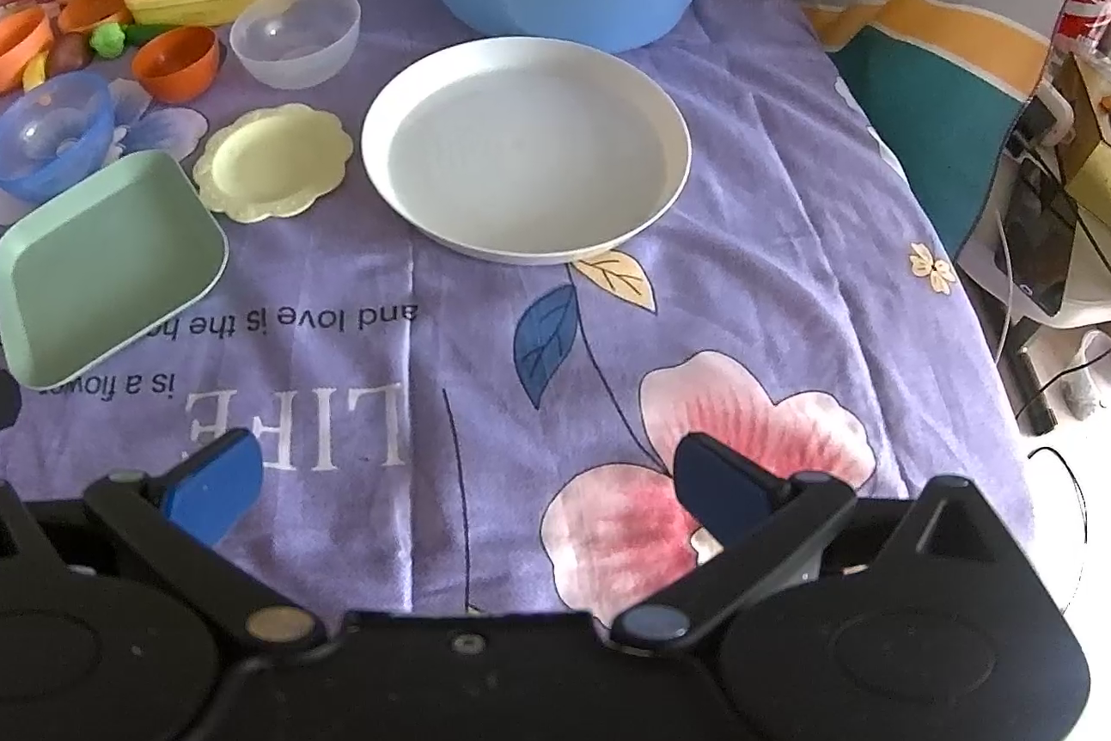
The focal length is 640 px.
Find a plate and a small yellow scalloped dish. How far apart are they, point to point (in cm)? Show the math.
Plate: at (520, 150), depth ≈ 37.1 cm
Small yellow scalloped dish: at (267, 166), depth ≈ 37.0 cm
Gap in the image plane ≈ 15.2 cm
Depth gap = 37.1 − 37.0 = 0.1 cm
Straight-line distance = √(gap in the image plane² + depth gap²) = √(15.2² + 0.1²) = 15.2 cm
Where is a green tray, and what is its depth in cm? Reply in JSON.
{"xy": [124, 248], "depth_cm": 33.5}
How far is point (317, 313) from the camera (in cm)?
30.9
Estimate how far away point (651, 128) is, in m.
0.37
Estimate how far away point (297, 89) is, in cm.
41.3
